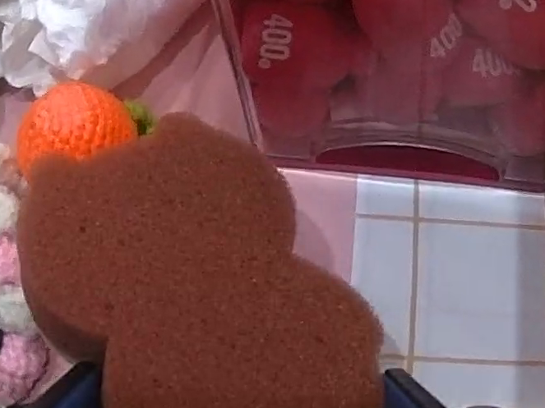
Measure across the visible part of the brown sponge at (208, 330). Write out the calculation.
True size ≈ 5.3 cm
Edge pixels: (102, 387), (324, 269)
Size in the image = √((324 − 102)² + (387 − 269)²) = 251 px
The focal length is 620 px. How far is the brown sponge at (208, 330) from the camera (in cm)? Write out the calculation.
Distance from the camera = focal length × true size ÷ size in the image = 620 × 5.3 ÷ 251 = 13.1 cm
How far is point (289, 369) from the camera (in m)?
0.122
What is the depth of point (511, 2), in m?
0.136
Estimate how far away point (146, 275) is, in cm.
13.4
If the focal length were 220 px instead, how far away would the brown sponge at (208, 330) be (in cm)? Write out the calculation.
Distance from the camera = focal length × true size ÷ size in the image = 220 × 5.3 ÷ 251 = 4.6 cm
